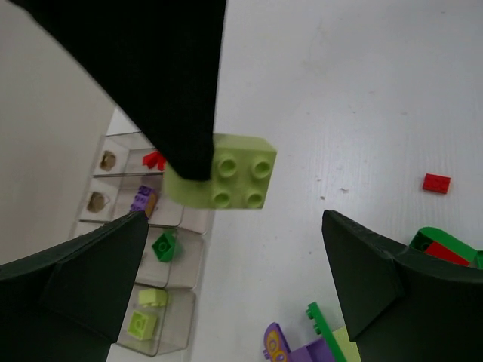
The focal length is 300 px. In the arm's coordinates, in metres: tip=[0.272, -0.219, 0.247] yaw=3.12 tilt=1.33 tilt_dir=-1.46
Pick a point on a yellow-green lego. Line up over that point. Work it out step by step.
Yellow-green lego: pixel (244, 158)
Spot straight below the gripper: (231, 217)
Error right in the image: about 0.021 m
Error up in the image: about 0.016 m
Image right, in the arm's axes = (cos(yaw), sin(yaw)) = (cos(3.12), sin(3.12)) = (-1.000, 0.022)
Image up, in the arm's axes = (-sin(yaw), cos(yaw)) = (-0.022, -1.000)
Move = error right * image right + error up * image up = 0.021 * (-1.000, 0.022) + 0.016 * (-0.022, -1.000) = (-0.021, -0.016) m
New position = tip + move = (0.272, -0.219) + (-0.021, -0.016) = (0.251, -0.235) m
Distance to move = sqrt((-0.021)^2 + (-0.016)^2) = 0.026 m
Already lined up (within 0.02 m)? 0.026 >= 0.02, so no
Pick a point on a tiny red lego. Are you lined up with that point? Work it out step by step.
Tiny red lego: pixel (436, 184)
Spot straight below the gripper: (231, 217)
Error right in the image: about 0.117 m
Error up in the image: about 0.079 m
Image right, in the arm's axes = (cos(yaw), sin(yaw)) = (cos(3.12), sin(3.12)) = (-1.000, 0.022)
Image up, in the arm's axes = (-sin(yaw), cos(yaw)) = (-0.022, -1.000)
Move = error right * image right + error up * image up = 0.117 * (-1.000, 0.022) + 0.079 * (-0.022, -1.000) = (-0.119, -0.076) m
New position = tip + move = (0.272, -0.219) + (-0.119, -0.076) = (0.153, -0.295) m
Distance to move = sqrt((-0.119)^2 + (-0.076)^2) = 0.141 m
Lined up (within 0.02 m)? 0.141 >= 0.02, so no
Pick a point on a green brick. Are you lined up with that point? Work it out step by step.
Green brick: pixel (141, 327)
Spot straight below the gripper: (231, 217)
Error right in the image: about -0.271 m
Error up in the image: about -0.065 m
Image right, in the arm's axes = (cos(yaw), sin(yaw)) = (cos(3.12), sin(3.12)) = (-1.000, 0.022)
Image up, in the arm's axes = (-sin(yaw), cos(yaw)) = (-0.022, -1.000)
Move = error right * image right + error up * image up = -0.271 * (-1.000, 0.022) + (-0.065) * (-0.022, -1.000) = (0.272, 0.059) m
New position = tip + move = (0.272, -0.219) + (0.272, 0.059) = (0.544, -0.160) m
Distance to move = sqrt(0.272^2 + 0.059^2) = 0.278 m
Lined up (within 0.02 m)? 0.278 >= 0.02, so no
